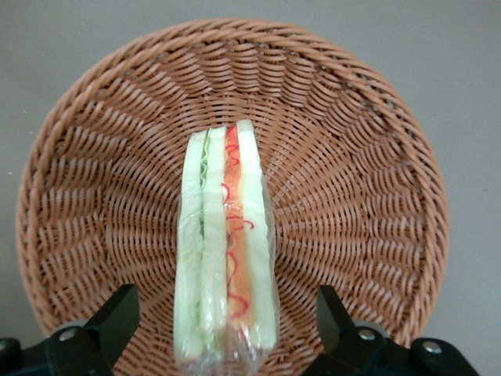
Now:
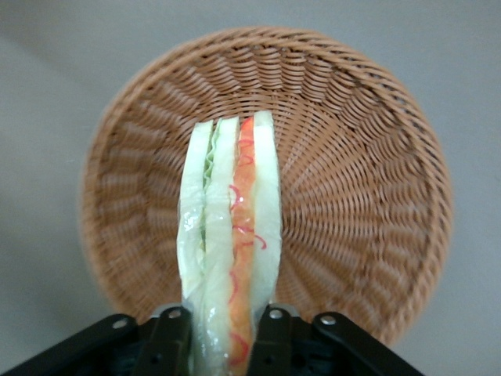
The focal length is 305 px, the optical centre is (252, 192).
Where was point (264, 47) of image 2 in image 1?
[239, 42]
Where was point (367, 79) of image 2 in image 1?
[355, 80]
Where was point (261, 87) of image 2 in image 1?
[235, 89]
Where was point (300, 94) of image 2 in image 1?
[279, 98]
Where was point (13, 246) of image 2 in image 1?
out of view
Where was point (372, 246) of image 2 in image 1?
[360, 265]
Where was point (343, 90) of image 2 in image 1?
[327, 93]
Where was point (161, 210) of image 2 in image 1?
[122, 229]
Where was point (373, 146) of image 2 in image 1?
[360, 156]
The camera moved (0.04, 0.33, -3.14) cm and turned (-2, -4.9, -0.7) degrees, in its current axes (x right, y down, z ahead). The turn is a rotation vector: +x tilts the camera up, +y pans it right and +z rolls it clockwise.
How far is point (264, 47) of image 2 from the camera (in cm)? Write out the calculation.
Same point in image 1: (239, 42)
Lens distortion: small
With the camera's turn undone = (239, 42) rotated by (2, 4.9, 0.7) degrees = (267, 29)
Parallax in y = 29 - 47 = -18 px
Pixels from centre = 29 - 192 = -163 px
Depth = (focal length * move down - pixels from centre * move ahead) / parallax = (305 * 0.33 - (-163) * (-3.14)) / (-18) = (100.65 - 511.82) / (-18) = -411.17 / (-18) = 22.8 cm
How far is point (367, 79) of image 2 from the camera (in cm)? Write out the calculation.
Same point in image 1: (355, 80)
Lens distortion: small
With the camera's turn undone = (355, 80) rotated by (2, 4.9, 0.7) degrees = (388, 65)
Parallax in x = 388 - 367 = 21 px
Pixels from centre = 388 - 252 = 136 px
Depth = (focal length * move right - pixels from centre * move ahead) / parallax = (305 * 0.04 - 136 * (-3.14)) / 21 = (12.2 - (-427.04)) / 21 = 439.24 / 21 = 20.9 cm
